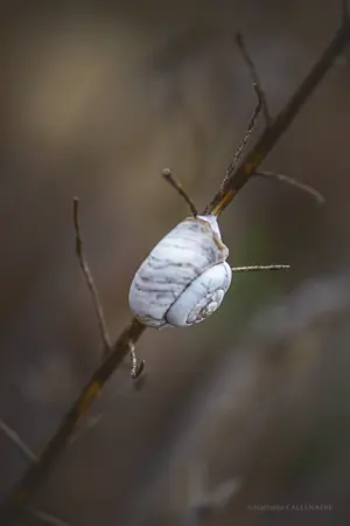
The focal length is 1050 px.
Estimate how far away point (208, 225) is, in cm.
12.8
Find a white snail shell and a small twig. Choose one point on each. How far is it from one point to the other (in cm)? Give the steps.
White snail shell: pixel (182, 276), depth ≈ 12.4 cm
Small twig: pixel (90, 281), depth ≈ 13.4 cm
Offset in the image plane ≈ 1.2 cm
Depth offset = 13.4 − 12.4 = 1.0 cm
Distance = √(offset in the image plane² + depth offset²) = √(1.2² + 1.0²) = 1.6 cm
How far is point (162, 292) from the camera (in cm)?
12.4
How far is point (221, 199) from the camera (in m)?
0.13
